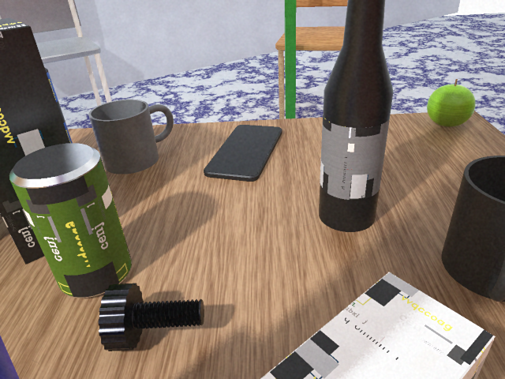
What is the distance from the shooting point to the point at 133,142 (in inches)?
20.03

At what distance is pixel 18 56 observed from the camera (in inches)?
12.40

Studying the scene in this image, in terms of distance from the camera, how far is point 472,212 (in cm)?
30.4

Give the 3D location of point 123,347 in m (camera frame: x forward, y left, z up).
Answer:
(0.280, 0.092, -0.112)

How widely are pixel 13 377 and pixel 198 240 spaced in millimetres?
261

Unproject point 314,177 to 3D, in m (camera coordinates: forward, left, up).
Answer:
(0.494, -0.078, 0.015)

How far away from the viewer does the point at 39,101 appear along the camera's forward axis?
1.107ft

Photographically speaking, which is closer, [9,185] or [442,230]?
[9,185]

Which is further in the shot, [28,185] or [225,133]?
[225,133]

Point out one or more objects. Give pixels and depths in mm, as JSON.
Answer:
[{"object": "phone", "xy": [244, 153], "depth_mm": 541}, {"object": "mug", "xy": [128, 135], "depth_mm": 501}]

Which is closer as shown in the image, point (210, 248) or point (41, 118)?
point (41, 118)

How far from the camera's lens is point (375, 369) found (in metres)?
0.190

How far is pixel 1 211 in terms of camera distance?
352mm

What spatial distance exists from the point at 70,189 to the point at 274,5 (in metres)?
3.499

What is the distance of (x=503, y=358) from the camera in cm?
27.6

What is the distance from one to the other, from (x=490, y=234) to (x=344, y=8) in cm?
398.4

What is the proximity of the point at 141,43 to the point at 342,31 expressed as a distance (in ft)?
5.319

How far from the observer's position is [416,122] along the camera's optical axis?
61.3 cm
